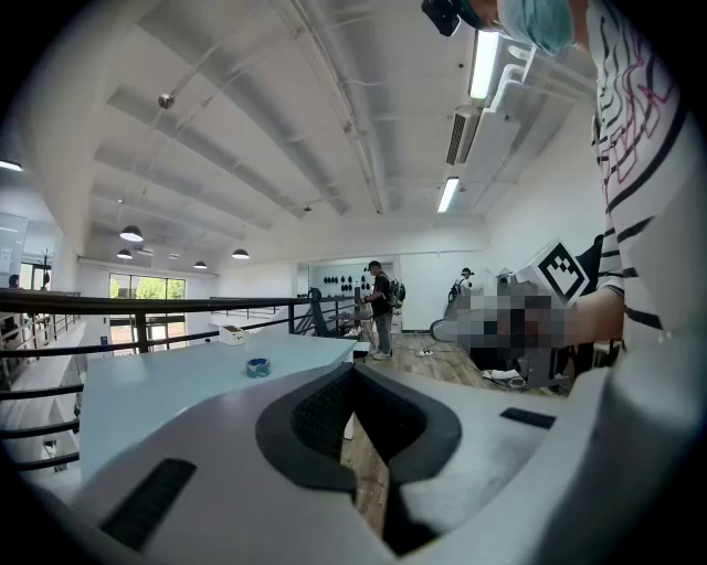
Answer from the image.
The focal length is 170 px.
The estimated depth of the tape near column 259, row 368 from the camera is 0.5 m.
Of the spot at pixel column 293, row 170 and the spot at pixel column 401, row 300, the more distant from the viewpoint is the spot at pixel column 293, row 170.
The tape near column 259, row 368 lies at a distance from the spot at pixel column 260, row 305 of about 1.1 m.
